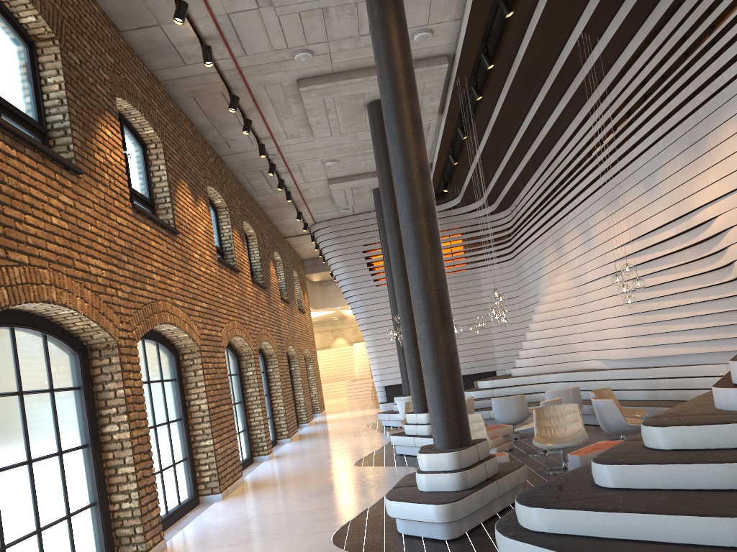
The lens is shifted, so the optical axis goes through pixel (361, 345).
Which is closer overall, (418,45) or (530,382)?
(418,45)

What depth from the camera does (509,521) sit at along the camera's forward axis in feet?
14.9

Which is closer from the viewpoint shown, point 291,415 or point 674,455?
point 674,455

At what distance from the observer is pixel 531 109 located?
11387 millimetres

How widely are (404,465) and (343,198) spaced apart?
8.85m

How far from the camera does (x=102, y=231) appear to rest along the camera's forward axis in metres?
6.41

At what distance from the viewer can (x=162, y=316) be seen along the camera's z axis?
781cm

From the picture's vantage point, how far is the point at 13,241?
15.6ft

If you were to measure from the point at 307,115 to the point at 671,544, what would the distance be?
30.4 ft

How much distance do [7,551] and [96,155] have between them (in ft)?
13.0

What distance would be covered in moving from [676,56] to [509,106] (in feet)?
12.8

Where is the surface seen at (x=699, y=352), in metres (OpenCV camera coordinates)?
(4.85, 0.11, 9.09)

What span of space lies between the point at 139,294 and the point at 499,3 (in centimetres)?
571

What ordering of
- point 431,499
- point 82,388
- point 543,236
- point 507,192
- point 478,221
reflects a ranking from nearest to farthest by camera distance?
point 431,499, point 82,388, point 543,236, point 507,192, point 478,221

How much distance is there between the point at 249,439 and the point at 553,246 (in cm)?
755

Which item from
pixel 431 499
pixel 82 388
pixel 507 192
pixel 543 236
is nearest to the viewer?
pixel 431 499

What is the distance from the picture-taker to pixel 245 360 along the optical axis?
13.0m

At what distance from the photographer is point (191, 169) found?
10.3 meters

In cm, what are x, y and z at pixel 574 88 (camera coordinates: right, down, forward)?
(336, -403, 999)

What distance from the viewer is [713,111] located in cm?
689

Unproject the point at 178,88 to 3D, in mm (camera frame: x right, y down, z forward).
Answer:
(-2731, -3837, 9506)

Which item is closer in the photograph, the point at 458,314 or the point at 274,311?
the point at 274,311

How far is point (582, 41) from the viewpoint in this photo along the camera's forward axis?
8.72 m
